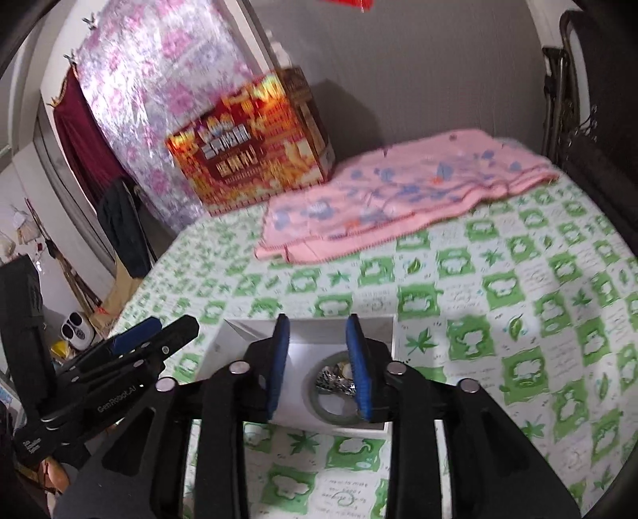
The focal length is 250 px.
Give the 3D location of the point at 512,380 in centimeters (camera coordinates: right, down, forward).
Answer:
(15.7, 9.5, 13.3)

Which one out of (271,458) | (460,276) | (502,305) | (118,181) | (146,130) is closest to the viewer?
(271,458)

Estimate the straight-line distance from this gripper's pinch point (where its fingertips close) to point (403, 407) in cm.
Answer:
7.6

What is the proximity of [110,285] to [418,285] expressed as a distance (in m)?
2.941

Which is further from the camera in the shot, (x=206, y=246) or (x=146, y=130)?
(x=146, y=130)

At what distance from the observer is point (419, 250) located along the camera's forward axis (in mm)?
279

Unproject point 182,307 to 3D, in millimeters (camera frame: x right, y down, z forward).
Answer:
(-236, 79, 377)

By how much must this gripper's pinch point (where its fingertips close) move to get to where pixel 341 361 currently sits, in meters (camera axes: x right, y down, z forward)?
(0.020, 0.051, 0.074)

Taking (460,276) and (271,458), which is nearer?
(271,458)

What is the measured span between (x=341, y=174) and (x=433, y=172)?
205 mm

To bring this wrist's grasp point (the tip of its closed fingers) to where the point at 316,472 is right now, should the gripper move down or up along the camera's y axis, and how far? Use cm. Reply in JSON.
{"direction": "down", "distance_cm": 13.1}

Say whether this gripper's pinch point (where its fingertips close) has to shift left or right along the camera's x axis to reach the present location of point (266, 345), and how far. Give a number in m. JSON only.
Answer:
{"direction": "left", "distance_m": 0.022}

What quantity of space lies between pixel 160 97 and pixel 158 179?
335 mm

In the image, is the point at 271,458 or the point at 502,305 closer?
the point at 271,458

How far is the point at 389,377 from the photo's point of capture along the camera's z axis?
0.231 feet

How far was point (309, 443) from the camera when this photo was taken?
164 millimetres

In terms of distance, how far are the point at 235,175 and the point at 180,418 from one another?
23.62 inches

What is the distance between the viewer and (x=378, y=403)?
64mm

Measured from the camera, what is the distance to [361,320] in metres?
0.195

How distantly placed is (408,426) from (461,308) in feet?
0.630

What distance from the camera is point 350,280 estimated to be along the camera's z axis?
28.8cm

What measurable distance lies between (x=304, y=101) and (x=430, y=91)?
1.091 ft

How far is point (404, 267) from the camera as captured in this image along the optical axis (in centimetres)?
27.0

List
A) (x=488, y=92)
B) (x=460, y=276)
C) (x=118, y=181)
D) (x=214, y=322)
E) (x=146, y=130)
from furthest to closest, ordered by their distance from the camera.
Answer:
(x=118, y=181) → (x=146, y=130) → (x=488, y=92) → (x=214, y=322) → (x=460, y=276)

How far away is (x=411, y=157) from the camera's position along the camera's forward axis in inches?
18.76

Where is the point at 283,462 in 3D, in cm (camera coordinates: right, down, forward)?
(-2.9, 17.0, 15.6)

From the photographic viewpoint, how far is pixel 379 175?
448 mm
